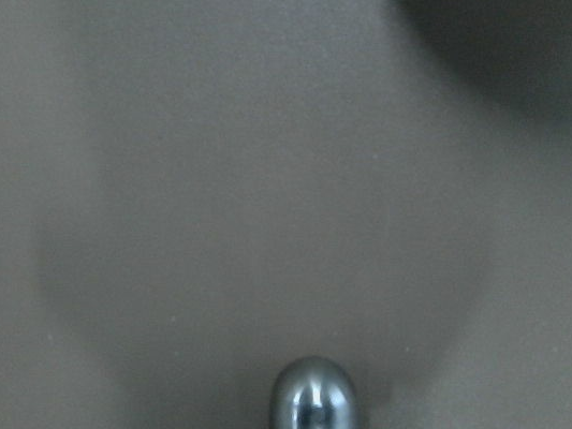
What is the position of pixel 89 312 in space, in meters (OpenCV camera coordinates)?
(-0.062, 0.031, 0.156)

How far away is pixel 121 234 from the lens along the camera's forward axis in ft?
0.499

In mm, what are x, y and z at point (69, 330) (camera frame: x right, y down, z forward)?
(-69, 37, 157)

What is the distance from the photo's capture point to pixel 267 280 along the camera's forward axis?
0.153m

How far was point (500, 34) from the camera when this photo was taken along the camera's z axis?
14.2cm

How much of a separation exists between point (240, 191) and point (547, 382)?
0.364 ft

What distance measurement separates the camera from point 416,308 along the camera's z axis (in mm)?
154

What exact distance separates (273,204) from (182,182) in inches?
1.11

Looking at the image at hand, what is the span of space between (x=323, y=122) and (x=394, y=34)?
32 mm

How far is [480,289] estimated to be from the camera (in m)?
0.153

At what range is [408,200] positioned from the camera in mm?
149

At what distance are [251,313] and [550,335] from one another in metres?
0.091

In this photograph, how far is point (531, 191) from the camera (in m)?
0.149

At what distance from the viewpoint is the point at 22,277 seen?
155 millimetres

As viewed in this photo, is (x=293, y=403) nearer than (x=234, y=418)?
Yes

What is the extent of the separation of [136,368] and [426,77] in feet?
0.413

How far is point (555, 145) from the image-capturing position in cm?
14.6

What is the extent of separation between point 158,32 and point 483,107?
9.8 centimetres

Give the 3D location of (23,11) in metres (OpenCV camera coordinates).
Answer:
(-0.078, -0.060, 0.143)
